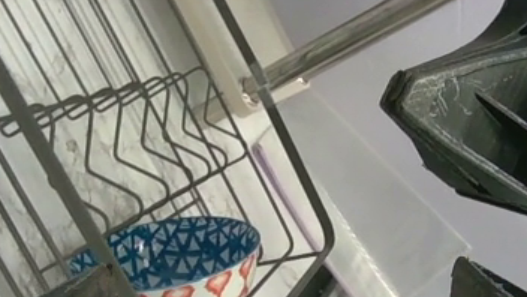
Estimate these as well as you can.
Query: Is the bowl near [192, 266] within 60 cm of the gripper's fingertips, taking the shortest straight path?
A) Yes B) No
Result: A)
Query: When the bowl near [192, 266] is moved to the rack near [68, 111], does it go right or left in the photo?
A) right B) left
Result: B)
Query: Against the rack near [68, 111], is the bowl near [192, 266] down or up in the picture?
A) down B) up
Result: A)
